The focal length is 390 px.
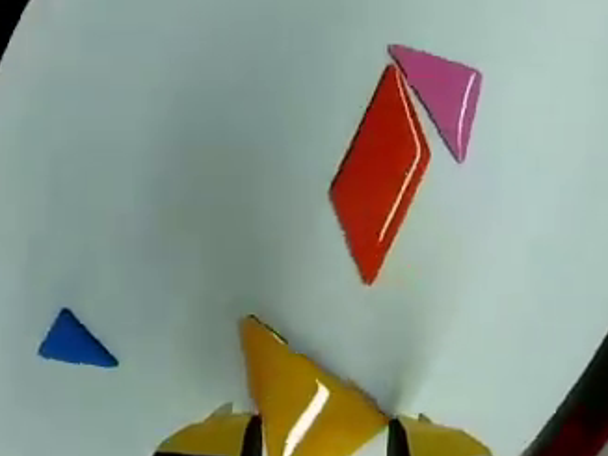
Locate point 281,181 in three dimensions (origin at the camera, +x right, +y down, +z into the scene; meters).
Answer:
(-0.006, -0.013, 0.113)

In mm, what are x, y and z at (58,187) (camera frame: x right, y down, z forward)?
(-86, -15, 118)

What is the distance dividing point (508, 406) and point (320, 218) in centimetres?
9.8

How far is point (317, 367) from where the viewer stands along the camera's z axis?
11.7cm

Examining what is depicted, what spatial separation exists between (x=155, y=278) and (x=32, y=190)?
60 millimetres

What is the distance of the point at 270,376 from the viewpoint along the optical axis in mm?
118

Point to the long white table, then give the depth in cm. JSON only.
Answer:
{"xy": [188, 30], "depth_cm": 10.9}

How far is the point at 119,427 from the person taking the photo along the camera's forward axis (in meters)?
0.131

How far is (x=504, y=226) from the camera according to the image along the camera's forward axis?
111 millimetres

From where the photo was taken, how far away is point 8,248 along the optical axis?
4.84 inches

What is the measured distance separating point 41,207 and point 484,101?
15.3 cm

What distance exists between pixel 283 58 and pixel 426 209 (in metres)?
0.061

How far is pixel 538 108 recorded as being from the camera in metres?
0.105

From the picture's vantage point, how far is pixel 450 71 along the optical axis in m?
0.105

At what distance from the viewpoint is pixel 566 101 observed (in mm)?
103
